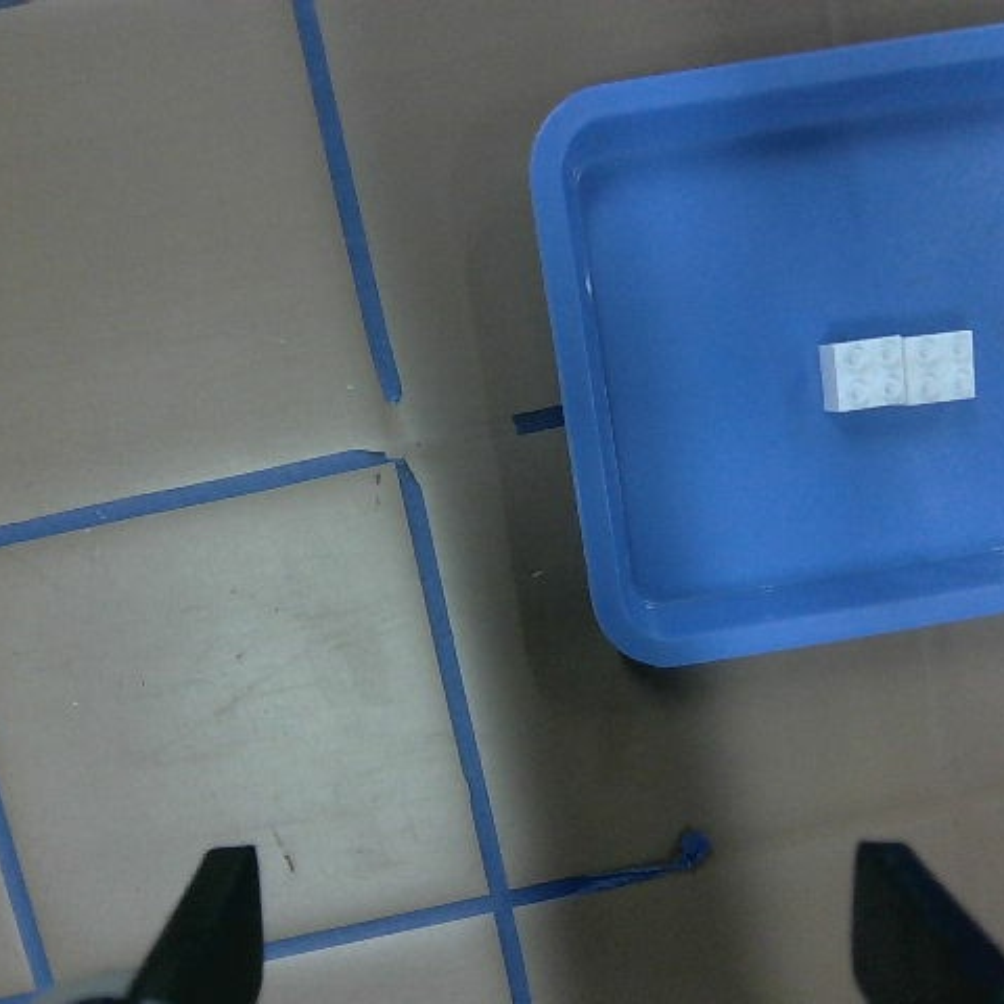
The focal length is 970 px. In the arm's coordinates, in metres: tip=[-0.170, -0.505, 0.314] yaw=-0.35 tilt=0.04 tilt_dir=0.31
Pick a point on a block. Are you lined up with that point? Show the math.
Block: at (860, 371)
Where the gripper would land: (493, 566)
Gap right in the image ≈ 0.174 m
Gap up in the image ≈ 0.092 m
Image right, in the arm's axes = (cos(yaw), sin(yaw)) = (cos(-0.35), sin(-0.35)) = (0.939, -0.343)
Image up, in the arm's axes = (-sin(yaw), cos(yaw)) = (0.343, 0.939)
Move = gap right · image right + gap up · image up = 0.174 · (0.939, -0.343) + 0.092 · (0.343, 0.939) = (0.195, 0.027) m
New position = tip + move = (-0.170, -0.505) + (0.195, 0.027) = (0.025, -0.478) m
Length of the move = √(0.195² + 0.027²) = 0.197 m
Lined up (within 0.02 m)? 0.197 ≥ 0.02, so no
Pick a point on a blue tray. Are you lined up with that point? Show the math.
Blue tray: at (747, 214)
Where the gripper would land: (493, 566)
Gap right in the image ≈ 0.125 m
Gap up in the image ≈ 0.168 m
Image right, in the arm's axes = (cos(yaw), sin(yaw)) = (cos(-0.35), sin(-0.35)) = (0.939, -0.343)
Image up, in the arm's axes = (-sin(yaw), cos(yaw)) = (0.343, 0.939)
Move = gap right · image right + gap up · image up = 0.125 · (0.939, -0.343) + 0.168 · (0.343, 0.939) = (0.175, 0.115) m
New position = tip + move = (-0.170, -0.505) + (0.175, 0.115) = (0.005, -0.390) m
Length of the move = √(0.175² + 0.115²) = 0.209 m
Lined up (within 0.02 m)? 0.209 ≥ 0.02, so no
